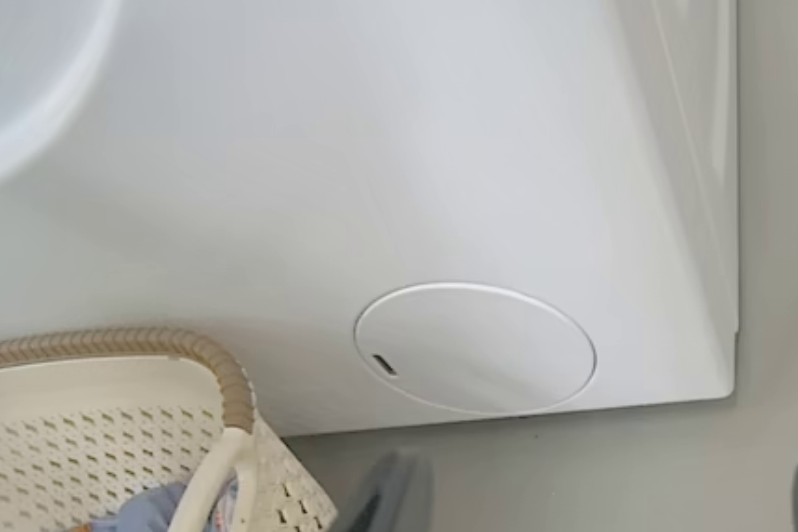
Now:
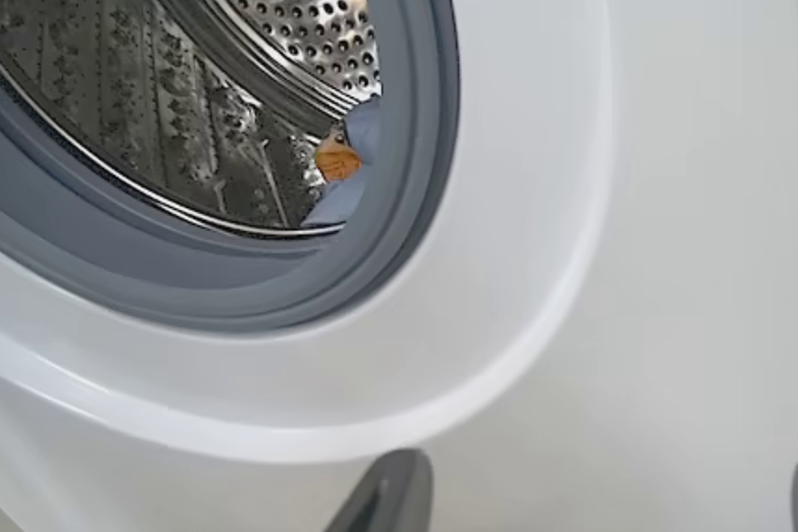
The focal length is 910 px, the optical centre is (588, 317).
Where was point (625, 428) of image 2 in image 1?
[296, 106]
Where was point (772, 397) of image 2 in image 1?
[488, 24]
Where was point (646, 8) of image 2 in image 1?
out of view
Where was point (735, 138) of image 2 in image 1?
out of view
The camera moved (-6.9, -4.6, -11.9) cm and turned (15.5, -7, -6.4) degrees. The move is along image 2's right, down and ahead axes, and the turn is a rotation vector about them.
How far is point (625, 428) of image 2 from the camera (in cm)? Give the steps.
Same point in image 1: (296, 106)
Lens distortion: small
With the camera's turn undone = (296, 106) rotated by (-15.5, 7, 6.4) degrees = (432, 335)
Parallax in x = 432 - 625 = -193 px
Pixels from centre = 432 - 588 = -156 px
Depth = (focal length × move right - pixels from centre × move ahead) / parallax = (910 × (-6.9) - (-156) × (-11.9)) / (-193) = (-6279 - 1856.4) / (-193) = -8135.4 / (-193) = 42.2 cm
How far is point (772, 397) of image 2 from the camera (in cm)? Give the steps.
Same point in image 1: (488, 24)
Lens distortion: small
With the camera's turn undone = (488, 24) rotated by (-15.5, 7, 6.4) degrees = (620, 277)
Parallax in x = 620 - 772 = -152 px
Pixels from centre = 620 - 588 = 32 px
Depth = (focal length × move right - pixels from centre × move ahead) / parallax = (910 × (-6.9) - 32 × (-11.9)) / (-152) = (-6279 - (-380.8)) / (-152) = -5898.2 / (-152) = 38.8 cm
